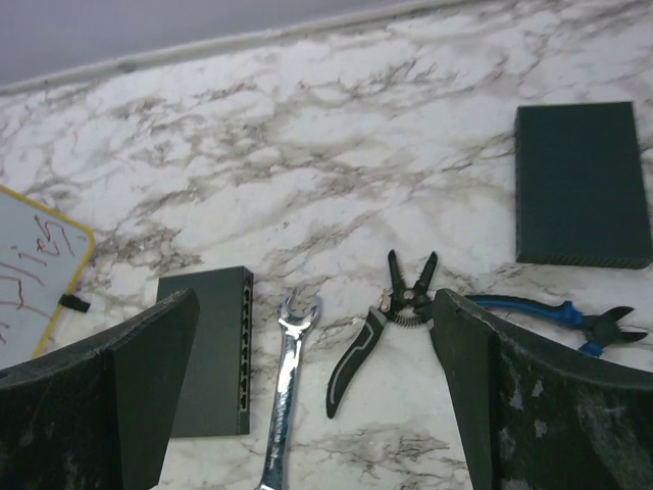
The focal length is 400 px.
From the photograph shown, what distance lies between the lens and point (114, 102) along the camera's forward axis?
0.609m

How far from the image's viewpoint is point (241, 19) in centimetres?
58.0

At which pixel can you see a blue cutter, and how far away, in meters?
(556, 311), 0.321 meters

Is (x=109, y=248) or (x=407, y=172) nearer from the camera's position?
(x=407, y=172)

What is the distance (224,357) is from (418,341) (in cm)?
18.0

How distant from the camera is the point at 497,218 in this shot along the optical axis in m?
0.384

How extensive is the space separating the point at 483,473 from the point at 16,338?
494mm

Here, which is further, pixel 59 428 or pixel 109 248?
pixel 109 248

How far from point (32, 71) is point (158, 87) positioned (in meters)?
0.292

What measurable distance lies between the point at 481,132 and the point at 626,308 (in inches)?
8.57

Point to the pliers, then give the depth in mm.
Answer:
(369, 335), 361 mm

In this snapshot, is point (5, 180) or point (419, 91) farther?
point (5, 180)

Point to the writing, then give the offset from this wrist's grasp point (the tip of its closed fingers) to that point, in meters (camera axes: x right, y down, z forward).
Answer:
(40, 246), offset (-0.310, -0.021, 0.282)

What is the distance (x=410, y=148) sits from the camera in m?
0.440

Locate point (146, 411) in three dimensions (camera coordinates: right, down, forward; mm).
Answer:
(-50, 45, 108)

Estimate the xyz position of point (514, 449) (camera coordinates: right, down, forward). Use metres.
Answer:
(0.040, 0.043, 0.085)

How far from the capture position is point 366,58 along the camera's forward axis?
0.508m

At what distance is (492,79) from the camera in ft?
1.468

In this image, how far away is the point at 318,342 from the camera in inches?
15.03

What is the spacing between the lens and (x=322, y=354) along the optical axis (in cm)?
37.6
